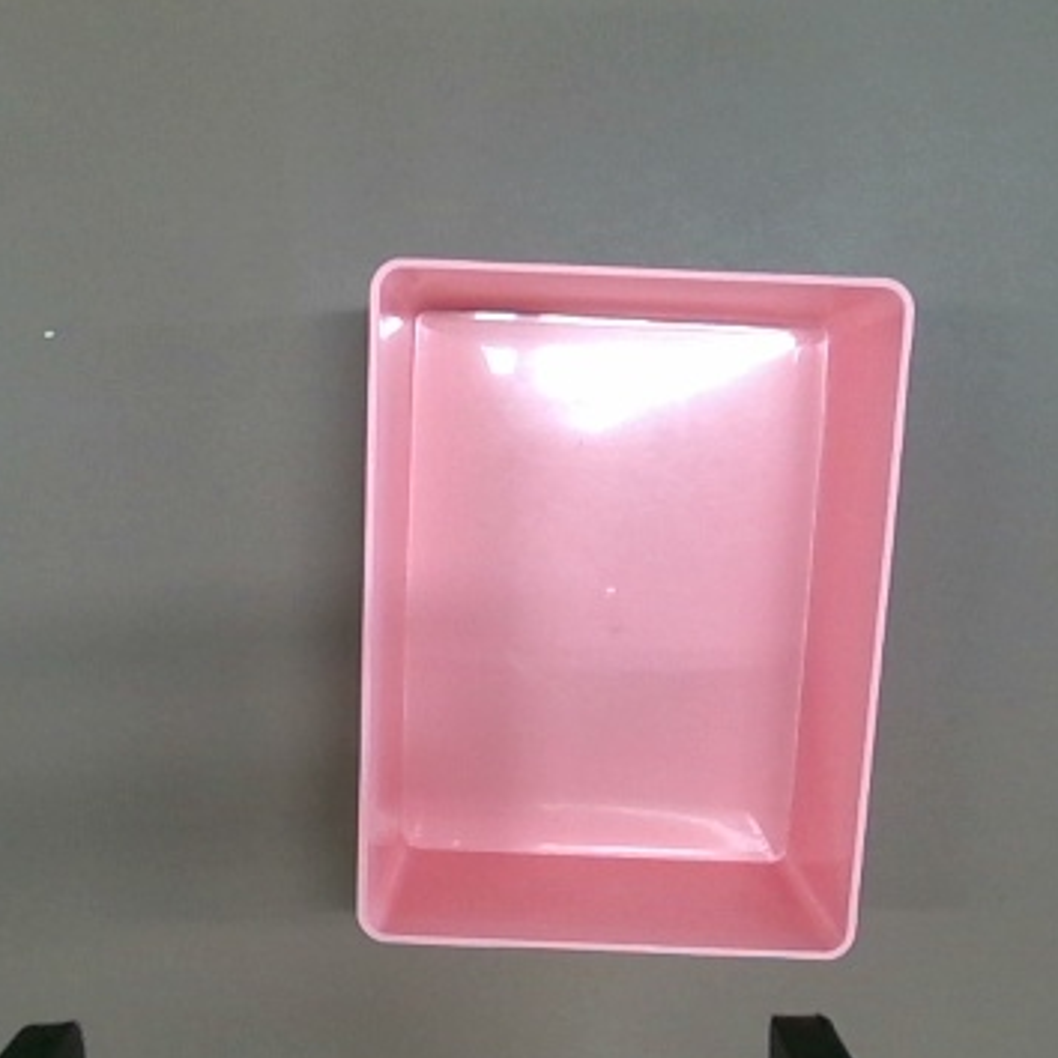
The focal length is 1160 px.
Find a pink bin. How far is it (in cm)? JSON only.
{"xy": [635, 464], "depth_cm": 62.0}
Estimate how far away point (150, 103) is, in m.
0.591
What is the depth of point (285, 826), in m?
0.657
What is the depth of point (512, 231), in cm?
59.9
